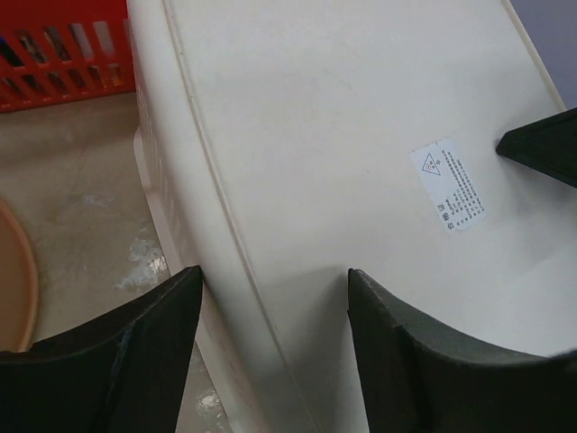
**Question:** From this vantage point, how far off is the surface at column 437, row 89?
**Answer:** 0.192 m.

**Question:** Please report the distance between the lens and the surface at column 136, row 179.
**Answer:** 0.313 m.

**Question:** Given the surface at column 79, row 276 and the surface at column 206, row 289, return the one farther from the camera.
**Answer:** The surface at column 79, row 276.

